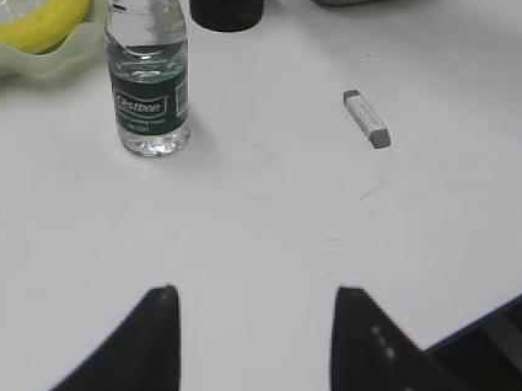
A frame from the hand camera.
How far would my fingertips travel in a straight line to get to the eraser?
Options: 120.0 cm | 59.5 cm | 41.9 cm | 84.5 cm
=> 41.9 cm
